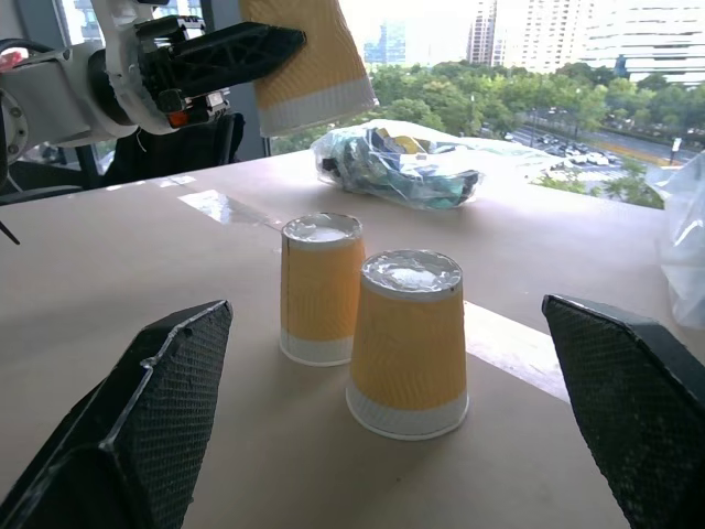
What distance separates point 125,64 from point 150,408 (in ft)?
0.836

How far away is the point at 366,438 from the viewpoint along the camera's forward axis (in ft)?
0.741

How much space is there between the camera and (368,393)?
0.236 metres

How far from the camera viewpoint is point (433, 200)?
55.2 cm

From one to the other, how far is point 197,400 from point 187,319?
0.015 m

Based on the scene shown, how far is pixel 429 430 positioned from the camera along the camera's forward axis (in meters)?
0.225

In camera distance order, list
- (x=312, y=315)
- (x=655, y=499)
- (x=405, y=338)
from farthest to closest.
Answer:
(x=312, y=315)
(x=405, y=338)
(x=655, y=499)

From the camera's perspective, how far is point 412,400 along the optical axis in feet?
0.739

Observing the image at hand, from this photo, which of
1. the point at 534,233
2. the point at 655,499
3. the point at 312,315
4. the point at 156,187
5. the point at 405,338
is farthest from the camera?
the point at 156,187

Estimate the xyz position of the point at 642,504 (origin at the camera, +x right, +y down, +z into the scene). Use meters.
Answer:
(0.046, 0.038, 0.067)

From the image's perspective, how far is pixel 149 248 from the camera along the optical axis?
0.470m

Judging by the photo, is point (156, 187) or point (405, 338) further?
point (156, 187)

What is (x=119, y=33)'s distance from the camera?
0.248 m

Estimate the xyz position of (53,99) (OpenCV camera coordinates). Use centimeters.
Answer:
(-18.6, -10.4, 27.2)

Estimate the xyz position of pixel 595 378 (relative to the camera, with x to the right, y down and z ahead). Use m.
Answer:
(0.046, 0.021, 0.080)

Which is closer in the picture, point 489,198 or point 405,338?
point 405,338

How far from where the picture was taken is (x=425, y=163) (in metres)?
0.565

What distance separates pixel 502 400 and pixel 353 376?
85mm

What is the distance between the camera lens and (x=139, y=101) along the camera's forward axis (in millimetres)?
262

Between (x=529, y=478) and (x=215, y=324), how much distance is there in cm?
17.5

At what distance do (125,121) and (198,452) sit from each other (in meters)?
0.273

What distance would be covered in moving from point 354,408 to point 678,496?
0.193 meters
